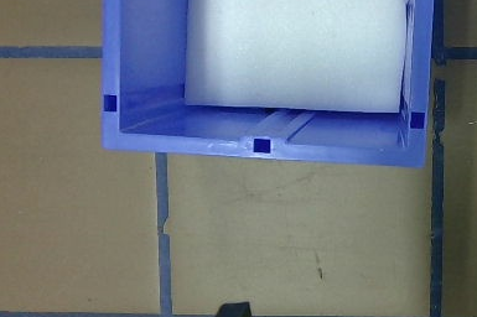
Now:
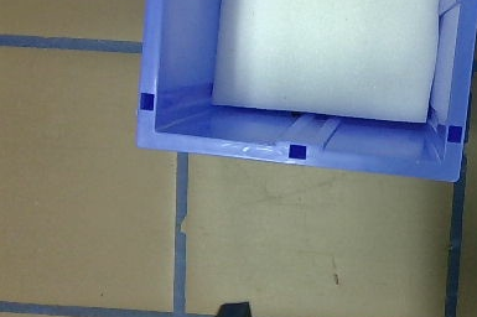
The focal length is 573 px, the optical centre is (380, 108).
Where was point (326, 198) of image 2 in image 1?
[306, 193]
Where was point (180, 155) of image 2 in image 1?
[158, 156]
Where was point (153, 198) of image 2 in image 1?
[134, 202]
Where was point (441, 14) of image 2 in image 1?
[407, 3]
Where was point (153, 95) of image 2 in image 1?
[115, 97]
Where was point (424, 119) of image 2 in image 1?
[397, 109]
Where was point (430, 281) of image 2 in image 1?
[414, 271]
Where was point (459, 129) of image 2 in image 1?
[421, 115]
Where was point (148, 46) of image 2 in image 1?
[107, 48]
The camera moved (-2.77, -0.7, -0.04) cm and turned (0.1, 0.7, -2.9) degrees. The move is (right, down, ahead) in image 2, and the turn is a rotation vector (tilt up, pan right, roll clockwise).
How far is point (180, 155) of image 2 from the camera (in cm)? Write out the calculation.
Same point in image 1: (158, 156)
Lens distortion: small
Without the rotation = (158, 156) rotated by (-0.1, -0.7, 2.9) degrees = (148, 146)
Parallax in x = 148 - 180 = -32 px
Pixels from centre = 148 - 380 = -232 px
Depth = (focal length * move right - pixels from centre * move ahead) / parallax = (573 * (-2.77) - (-232) * (-0.04)) / (-32) = (-1587.21 - 9.28) / (-32) = -1596.49 / (-32) = 49.9 cm
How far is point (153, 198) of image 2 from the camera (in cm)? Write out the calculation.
Same point in image 1: (134, 202)
Lens distortion: small
Without the rotation = (134, 202) rotated by (-0.1, -0.7, 2.9) degrees = (121, 191)
Parallax in x = 121 - 153 = -32 px
Pixels from centre = 121 - 380 = -259 px
Depth = (focal length * move right - pixels from centre * move ahead) / parallax = (573 * (-2.77) - (-259) * (-0.04)) / (-32) = (-1587.21 - 10.36) / (-32) = -1597.57 / (-32) = 49.9 cm
